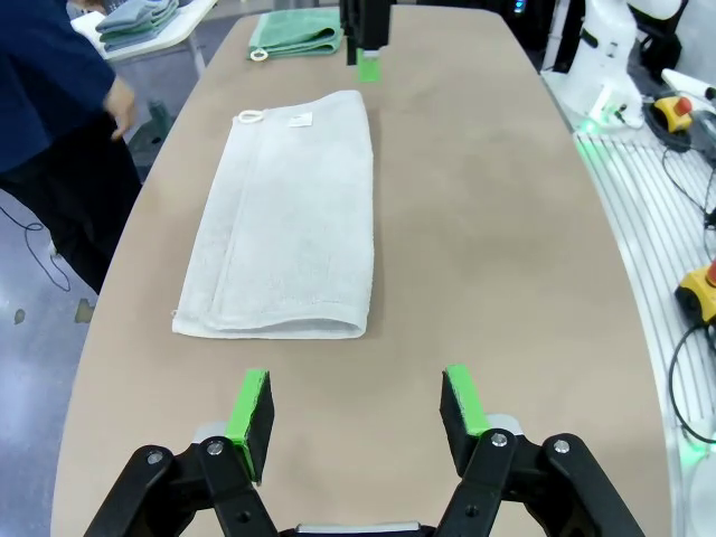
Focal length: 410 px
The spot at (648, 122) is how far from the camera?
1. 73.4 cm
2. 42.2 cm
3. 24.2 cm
1
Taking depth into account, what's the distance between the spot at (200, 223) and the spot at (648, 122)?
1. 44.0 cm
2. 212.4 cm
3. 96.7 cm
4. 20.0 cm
3
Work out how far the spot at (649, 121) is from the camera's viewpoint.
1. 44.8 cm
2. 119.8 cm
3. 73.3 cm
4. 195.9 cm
3
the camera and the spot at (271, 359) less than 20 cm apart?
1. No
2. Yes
1
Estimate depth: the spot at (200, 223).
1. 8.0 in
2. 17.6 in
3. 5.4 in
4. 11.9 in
2
